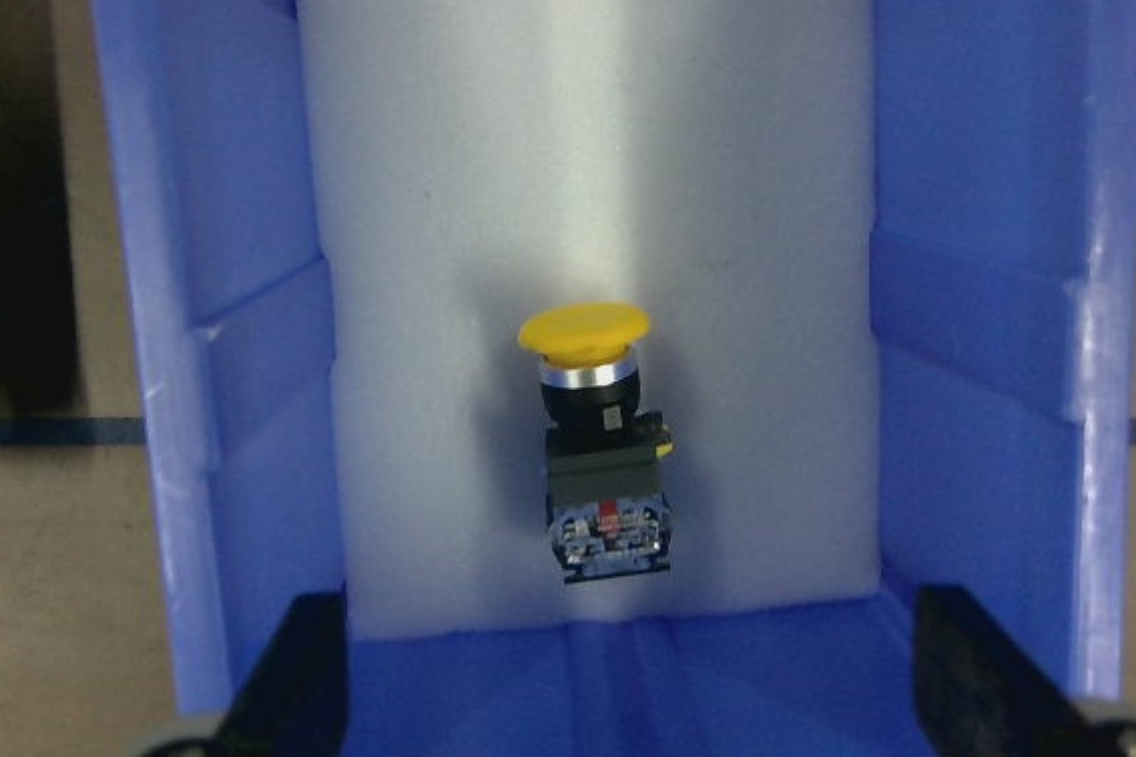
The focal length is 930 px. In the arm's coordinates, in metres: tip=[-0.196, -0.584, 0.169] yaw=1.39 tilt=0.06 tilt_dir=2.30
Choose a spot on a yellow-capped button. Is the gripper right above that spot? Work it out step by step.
Yellow-capped button: pixel (593, 438)
Going straight down, the gripper lands at: (586, 456)
Offset right in the image ≈ 0.002 m
Offset up in the image ≈ 0.003 m
Image right, in the arm's axes = (cos(yaw), sin(yaw)) = (cos(1.39), sin(1.39)) = (0.180, 0.984)
Image up, in the arm's axes = (-sin(yaw), cos(yaw)) = (-0.984, 0.180)
Move = offset right * image right + offset up * image up = 0.002 * (0.180, 0.984) + 0.003 * (-0.984, 0.180) = (-0.003, 0.003) m
New position = tip + move = (-0.196, -0.584) + (-0.003, 0.003) = (-0.199, -0.581) m
Distance to move = sqrt((-0.003)^2 + 0.003^2) = 0.004 m
Lined up (within 0.02 m)? 0.004 < 0.02, so yes
